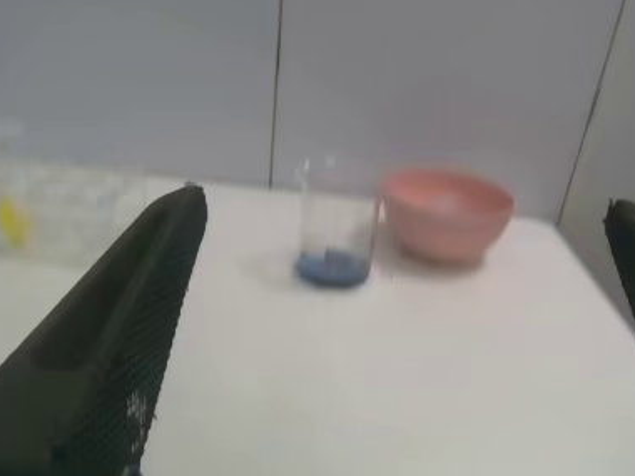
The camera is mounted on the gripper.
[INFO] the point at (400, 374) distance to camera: 41 cm.
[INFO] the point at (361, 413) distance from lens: 37 cm.
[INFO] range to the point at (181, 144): 73 cm.
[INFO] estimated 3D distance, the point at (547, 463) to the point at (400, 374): 12 cm.
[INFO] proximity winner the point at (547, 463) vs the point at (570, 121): The point at (547, 463).
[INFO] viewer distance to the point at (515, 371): 43 cm.
